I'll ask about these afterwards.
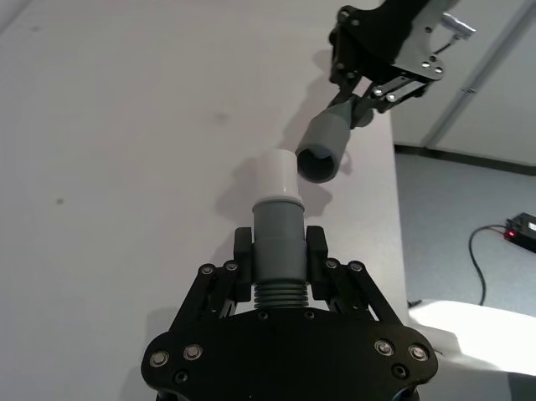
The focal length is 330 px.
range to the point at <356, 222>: 33.2 cm
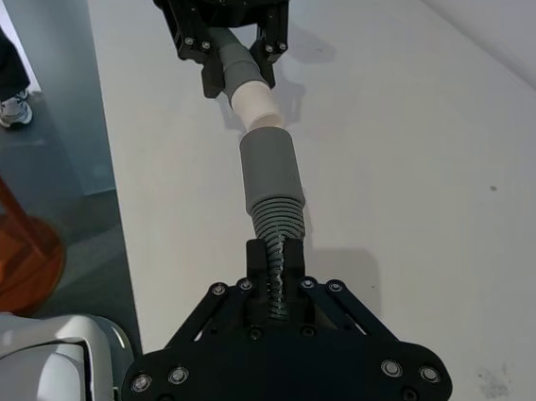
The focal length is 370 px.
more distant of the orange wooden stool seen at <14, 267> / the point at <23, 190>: the point at <23, 190>
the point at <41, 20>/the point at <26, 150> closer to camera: the point at <41, 20>
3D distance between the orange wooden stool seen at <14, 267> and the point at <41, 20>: 64.2 cm
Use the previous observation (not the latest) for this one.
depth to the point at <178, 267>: 26.7 cm
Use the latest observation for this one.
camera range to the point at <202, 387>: 9.9 cm
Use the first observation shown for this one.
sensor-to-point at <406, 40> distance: 22.5 cm
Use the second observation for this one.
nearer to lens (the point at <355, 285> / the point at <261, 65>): the point at <261, 65>
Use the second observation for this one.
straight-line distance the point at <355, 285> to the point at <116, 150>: 25.0 cm
